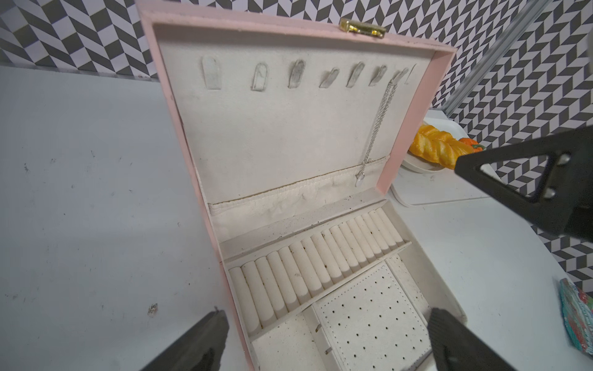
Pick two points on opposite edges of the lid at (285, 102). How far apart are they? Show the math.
Real size: about 13.5 cm
Edge pixels: (274, 189), (297, 20)
Size in the image = sqrt((297 - 274)^2 + (189 - 20)^2) = 171 px
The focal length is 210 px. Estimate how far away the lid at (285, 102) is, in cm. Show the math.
Distance from the camera = focal length * real size / size in the image = 210 * 13.5 / 171 = 16.6 cm
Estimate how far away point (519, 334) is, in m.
0.35
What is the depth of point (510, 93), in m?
0.59
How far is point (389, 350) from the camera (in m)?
0.23
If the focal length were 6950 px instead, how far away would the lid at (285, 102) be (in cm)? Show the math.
Distance from the camera = focal length * real size / size in the image = 6950 * 13.5 / 171 = 548.7 cm
